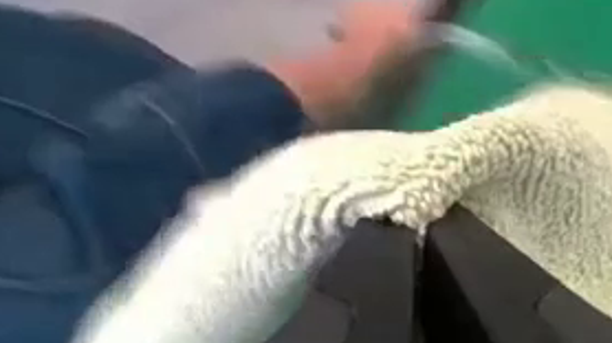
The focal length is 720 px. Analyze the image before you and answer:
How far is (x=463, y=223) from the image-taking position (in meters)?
0.09

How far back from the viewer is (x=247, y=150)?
17.53 inches

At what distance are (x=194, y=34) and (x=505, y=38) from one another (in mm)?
1250

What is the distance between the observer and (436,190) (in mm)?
100

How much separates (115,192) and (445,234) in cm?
35.3

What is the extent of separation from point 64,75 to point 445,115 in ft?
1.13

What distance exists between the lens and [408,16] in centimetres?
44.5

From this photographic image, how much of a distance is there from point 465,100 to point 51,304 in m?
0.26

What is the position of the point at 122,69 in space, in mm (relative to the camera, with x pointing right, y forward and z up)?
(-157, 617, 88)

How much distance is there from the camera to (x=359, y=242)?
0.09 m

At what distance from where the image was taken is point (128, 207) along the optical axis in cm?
41.6

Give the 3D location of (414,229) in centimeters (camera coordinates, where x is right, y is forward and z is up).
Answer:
(1.4, 9.2, -0.7)

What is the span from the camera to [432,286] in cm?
8.7

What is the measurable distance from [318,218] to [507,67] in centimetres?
33.6

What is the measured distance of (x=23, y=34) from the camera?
62.8 cm

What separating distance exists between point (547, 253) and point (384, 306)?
0.190 feet

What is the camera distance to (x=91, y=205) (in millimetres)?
412

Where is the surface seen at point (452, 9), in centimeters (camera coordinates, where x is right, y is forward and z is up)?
(9.2, 43.8, 10.1)
